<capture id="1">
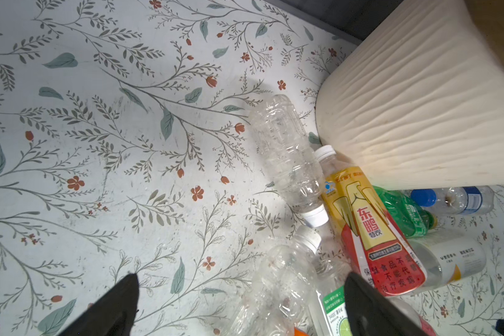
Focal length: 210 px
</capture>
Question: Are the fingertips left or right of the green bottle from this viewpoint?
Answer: left

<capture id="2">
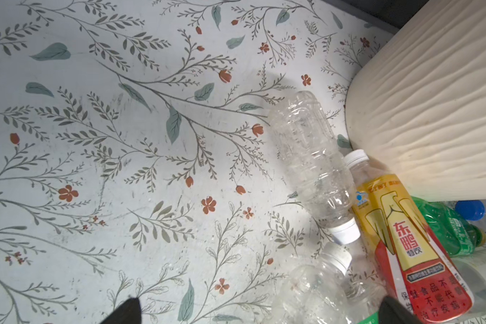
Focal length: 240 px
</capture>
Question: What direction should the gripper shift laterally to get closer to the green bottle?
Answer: right

